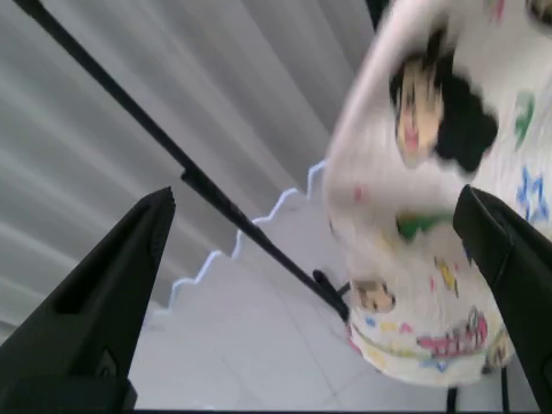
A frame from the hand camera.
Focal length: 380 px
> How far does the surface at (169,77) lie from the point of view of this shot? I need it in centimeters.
122.5 centimeters
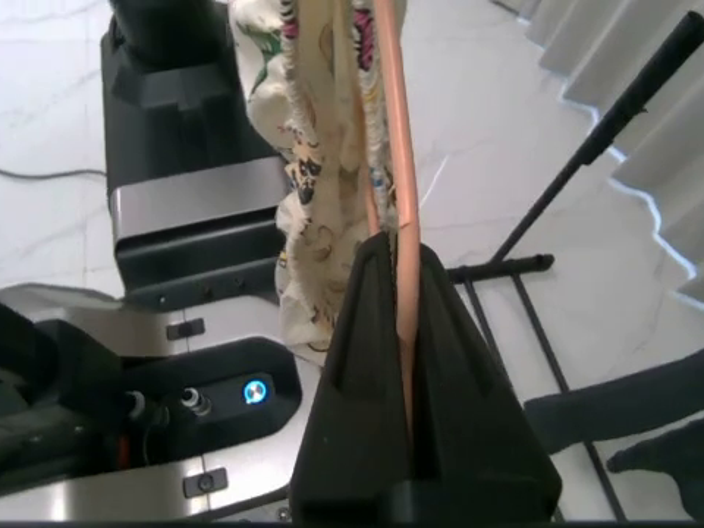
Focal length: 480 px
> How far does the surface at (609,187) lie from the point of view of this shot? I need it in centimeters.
152.6 centimeters
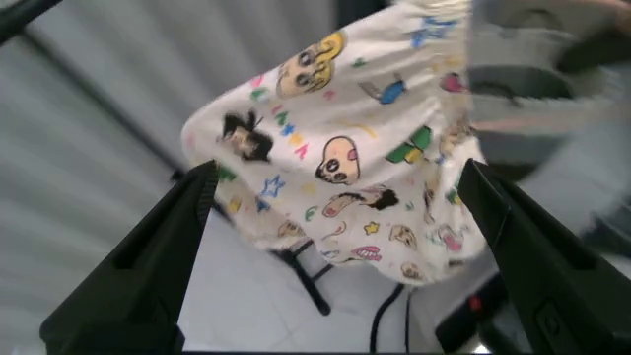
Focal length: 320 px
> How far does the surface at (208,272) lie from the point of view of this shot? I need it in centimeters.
147.1 centimeters
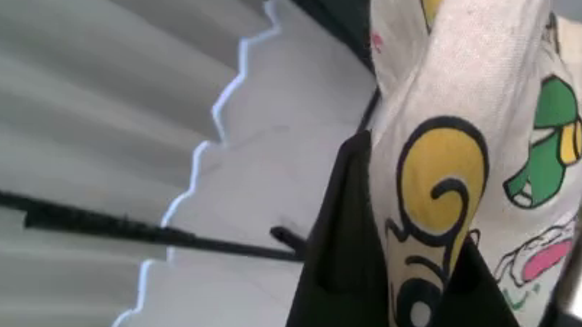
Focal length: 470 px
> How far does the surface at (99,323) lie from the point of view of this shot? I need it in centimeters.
157.8 centimeters
